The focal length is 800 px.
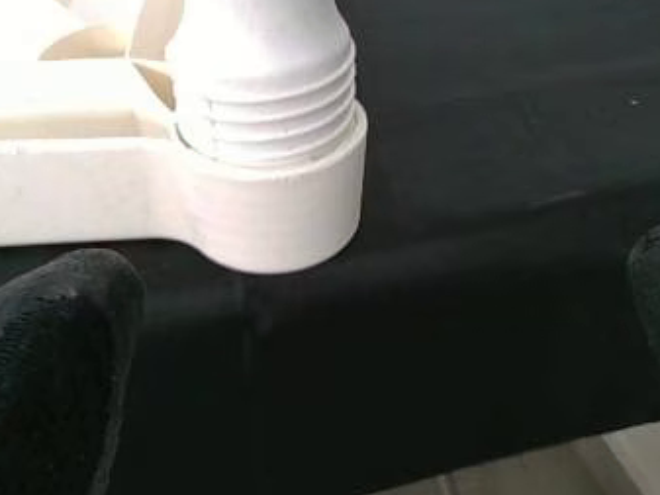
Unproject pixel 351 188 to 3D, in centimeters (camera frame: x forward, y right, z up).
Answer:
(22.5, 0.6, 1.7)

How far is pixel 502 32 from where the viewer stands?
36.4 cm

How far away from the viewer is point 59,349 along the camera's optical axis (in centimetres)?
7.8

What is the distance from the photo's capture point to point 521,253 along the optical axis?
24.3 cm

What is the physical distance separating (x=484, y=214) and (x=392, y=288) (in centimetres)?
4.1

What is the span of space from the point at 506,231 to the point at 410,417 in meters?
0.065

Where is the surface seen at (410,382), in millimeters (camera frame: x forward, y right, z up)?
(247, 24, -40)

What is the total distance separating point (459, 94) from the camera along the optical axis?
311 millimetres

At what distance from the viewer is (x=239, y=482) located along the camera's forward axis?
9.80 inches

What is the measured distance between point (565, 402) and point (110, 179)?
0.162 m

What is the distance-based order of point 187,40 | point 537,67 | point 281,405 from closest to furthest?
1. point 187,40
2. point 281,405
3. point 537,67

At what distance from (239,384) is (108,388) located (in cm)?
14.5

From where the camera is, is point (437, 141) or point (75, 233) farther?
point (437, 141)

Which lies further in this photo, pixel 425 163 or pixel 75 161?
pixel 425 163

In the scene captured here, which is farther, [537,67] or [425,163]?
[537,67]

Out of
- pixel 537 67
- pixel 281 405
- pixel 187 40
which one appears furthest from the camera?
pixel 537 67

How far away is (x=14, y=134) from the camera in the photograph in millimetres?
250

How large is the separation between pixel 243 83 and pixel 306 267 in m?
0.060

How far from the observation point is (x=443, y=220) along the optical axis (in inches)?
9.62

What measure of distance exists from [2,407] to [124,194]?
0.155 metres

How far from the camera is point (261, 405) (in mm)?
237

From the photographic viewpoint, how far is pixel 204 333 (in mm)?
220

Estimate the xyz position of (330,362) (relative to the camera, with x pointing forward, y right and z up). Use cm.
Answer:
(23.5, 0.0, -3.3)
